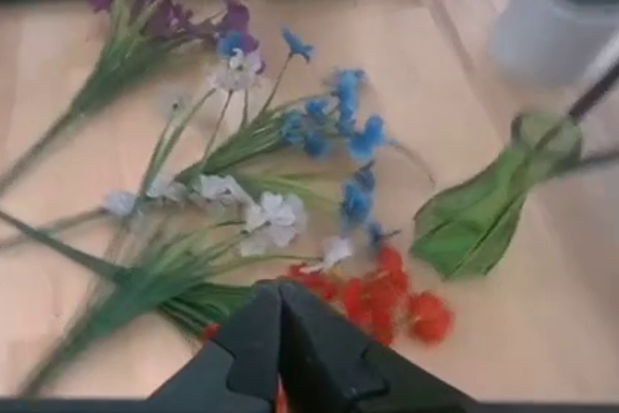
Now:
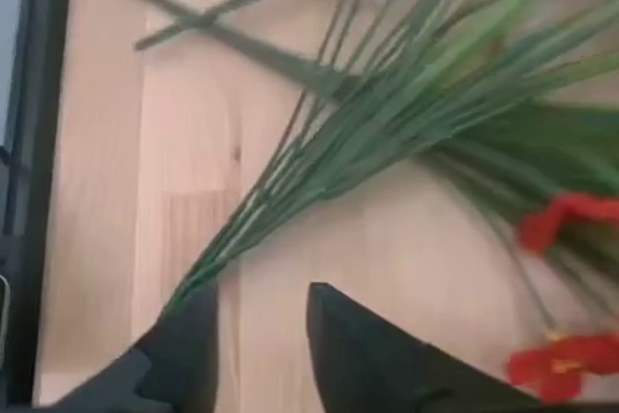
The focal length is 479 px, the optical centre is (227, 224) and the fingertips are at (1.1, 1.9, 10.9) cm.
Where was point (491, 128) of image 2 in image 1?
[185, 295]
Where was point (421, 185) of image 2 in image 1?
[156, 324]
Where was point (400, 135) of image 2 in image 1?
[145, 299]
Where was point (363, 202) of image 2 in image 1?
[129, 335]
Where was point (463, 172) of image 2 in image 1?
[176, 316]
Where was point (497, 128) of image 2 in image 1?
[188, 295]
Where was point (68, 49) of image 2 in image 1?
out of view
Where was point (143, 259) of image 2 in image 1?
out of view
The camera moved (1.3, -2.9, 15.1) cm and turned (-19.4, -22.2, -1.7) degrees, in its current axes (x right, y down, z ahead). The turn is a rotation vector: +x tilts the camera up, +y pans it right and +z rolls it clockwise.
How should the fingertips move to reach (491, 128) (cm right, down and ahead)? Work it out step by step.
Same point in image 1: (185, 295)
Lens distortion: small
With the camera's turn undone = (185, 295) rotated by (19.4, 22.2, 1.7) degrees = (378, 130)
Parallax in x = 378 − 491 = -113 px
Pixels from centre = 378 − 227 = 151 px
Depth = (focal length × move right − pixels from centre × move ahead) / parallax = (479 × 1.3 − 151 × 15.1) / (-113) = (622.7 − 2280.1) / (-113) = -1657.4 / (-113) = 14.7 cm
Right of the camera = (x − centre x) × depth / focal length = (491 − 227) × 14.7 / 479 = 8.1 cm
Down from the camera = (y − centre y) × depth / focal length = (128 − 224) × 14.7 / 479 = -2.9 cm
Offset = (right, down, depth) − fingertips = (8.1, -2.9, 14.7) − (1.1, 1.9, 10.9) = (7.0, -4.8, 3.8) cm
Between the fingers? no
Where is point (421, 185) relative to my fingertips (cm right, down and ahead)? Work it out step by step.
Same point in image 1: (156, 324)
Lens distortion: small
With the camera's turn undone = (156, 324) rotated by (19.4, 22.2, 1.7) degrees = (345, 159)
Parallax in x = 345 − 421 = -76 px
Pixels from centre = 345 − 227 = 118 px
Depth = (focal length × move right − pixels from centre × move ahead) / parallax = (479 × 1.3 − 118 × 15.1) / (-76) = (622.7 − 1781.8) / (-76) = -1159.1 / (-76) = 15.3 cm
Right of the camera = (x − centre x) × depth / focal length = (421 − 227) × 15.3 / 479 = 6.2 cm
Down from the camera = (y − centre y) × depth / focal length = (185 − 224) × 15.3 / 479 = -1.2 cm
Offset = (right, down, depth) − fingertips = (6.2, -1.2, 15.3) − (1.1, 1.9, 10.9) = (5.1, -3.1, 4.4) cm
Between the fingers? no
